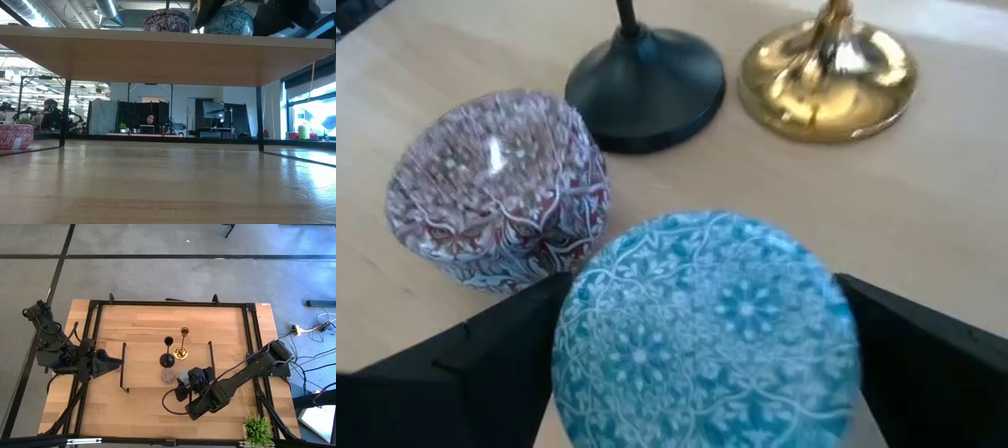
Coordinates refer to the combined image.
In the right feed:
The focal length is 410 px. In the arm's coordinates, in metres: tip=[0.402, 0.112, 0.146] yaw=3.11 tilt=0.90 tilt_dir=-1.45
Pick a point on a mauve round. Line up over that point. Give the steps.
Mauve round: pixel (502, 187)
Where the gripper would land: (706, 289)
Error right in the image ≈ -0.052 m
Error up in the image ≈ 0.023 m
Image right, in the arm's axes = (cos(yaw), sin(yaw)) = (cos(3.11), sin(3.11)) = (-1.000, 0.032)
Image up, in the arm's axes = (-sin(yaw), cos(yaw)) = (-0.032, -1.000)
Move = error right × image right + error up × image up = -0.052 × (-1.000, 0.032) + 0.023 × (-0.032, -1.000) = (0.051, -0.025) m
Target = tip + move = (0.402, 0.112) + (0.051, -0.025) = (0.453, 0.087) m
Distance to move = √(0.051² + (-0.025)²) = 0.057 m
Lined up before the move (within 0.02 m)? 0.057 ≥ 0.02, so no
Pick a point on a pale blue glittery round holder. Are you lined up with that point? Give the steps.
Pale blue glittery round holder: pixel (707, 328)
Where the gripper would land: (706, 289)
Error right in the image ≈ 0.003 m
Error up in the image ≈ -0.019 m
Image right, in the arm's axes = (cos(yaw), sin(yaw)) = (cos(3.11), sin(3.11)) = (-1.000, 0.032)
Image up, in the arm's axes = (-sin(yaw), cos(yaw)) = (-0.032, -1.000)
Move = error right × image right + error up × image up = 0.003 × (-1.000, 0.032) + (-0.019) × (-0.032, -1.000) = (-0.002, 0.019) m
Target = tip + move = (0.402, 0.112) + (-0.002, 0.019) = (0.400, 0.131) m
Distance to move = √((-0.002)² + 0.019²) = 0.019 m
Lined up (within 0.02 m)? 0.019 < 0.02, so yes
